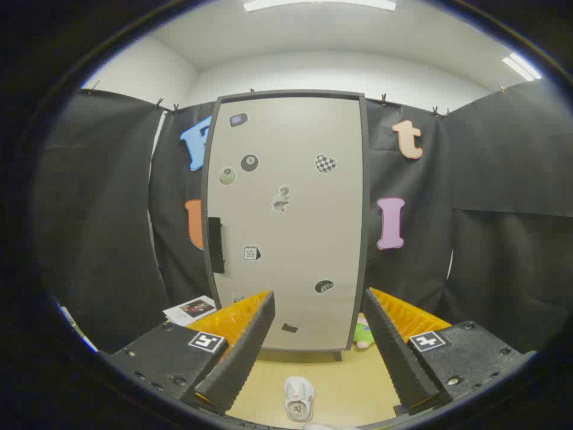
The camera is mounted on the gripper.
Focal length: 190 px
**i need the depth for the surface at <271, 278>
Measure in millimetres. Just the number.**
456

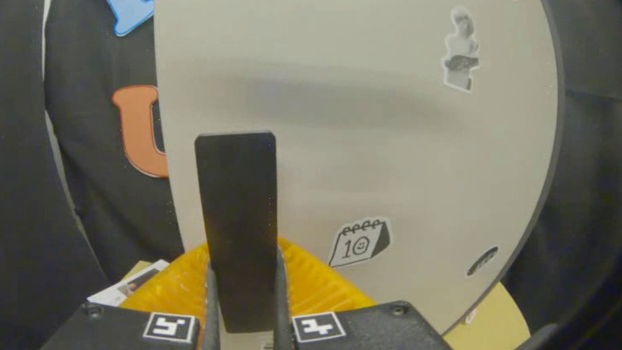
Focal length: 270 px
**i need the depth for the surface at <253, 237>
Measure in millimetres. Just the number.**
120

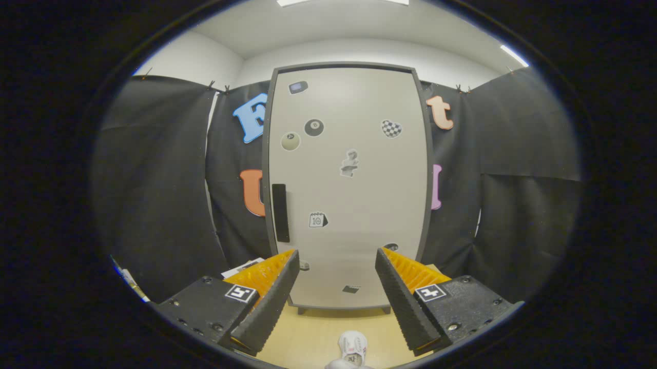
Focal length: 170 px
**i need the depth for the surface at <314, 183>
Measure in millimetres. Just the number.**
368

